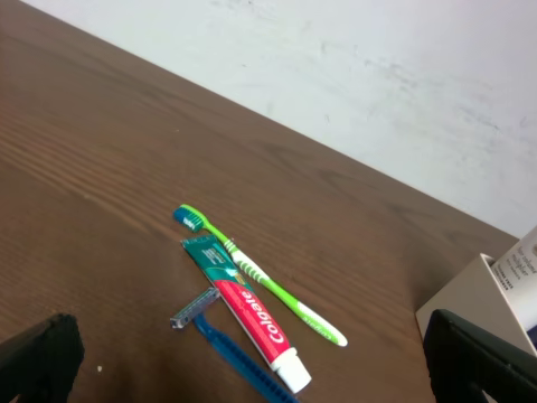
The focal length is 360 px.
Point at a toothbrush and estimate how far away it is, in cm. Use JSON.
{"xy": [188, 214], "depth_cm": 33.3}
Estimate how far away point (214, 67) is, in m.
0.574
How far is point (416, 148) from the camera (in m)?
0.569
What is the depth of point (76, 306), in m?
0.239
